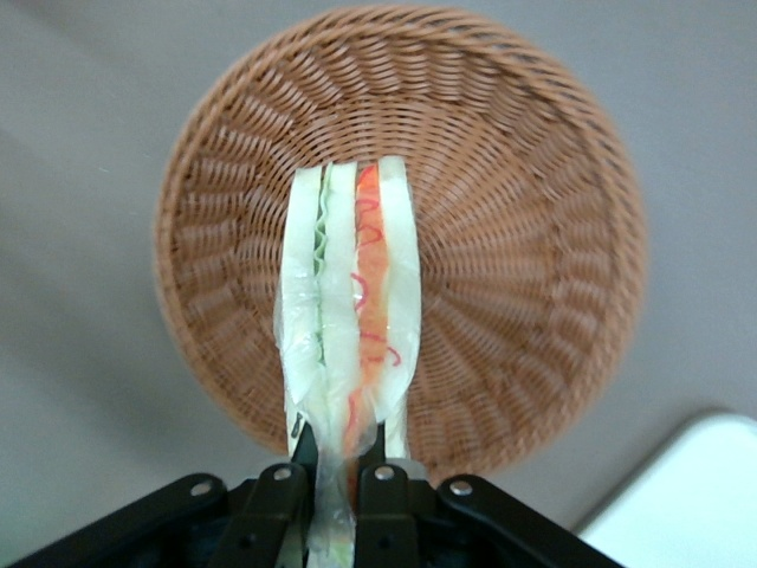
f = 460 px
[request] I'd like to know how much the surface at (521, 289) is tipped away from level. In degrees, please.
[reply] 2
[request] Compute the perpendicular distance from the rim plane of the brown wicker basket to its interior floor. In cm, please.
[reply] 4.6
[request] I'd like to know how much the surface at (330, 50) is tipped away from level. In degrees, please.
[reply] 58
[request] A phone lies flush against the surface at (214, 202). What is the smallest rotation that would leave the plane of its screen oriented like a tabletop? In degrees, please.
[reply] 60
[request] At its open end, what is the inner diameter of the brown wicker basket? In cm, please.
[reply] 26.7
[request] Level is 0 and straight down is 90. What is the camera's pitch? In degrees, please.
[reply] 75
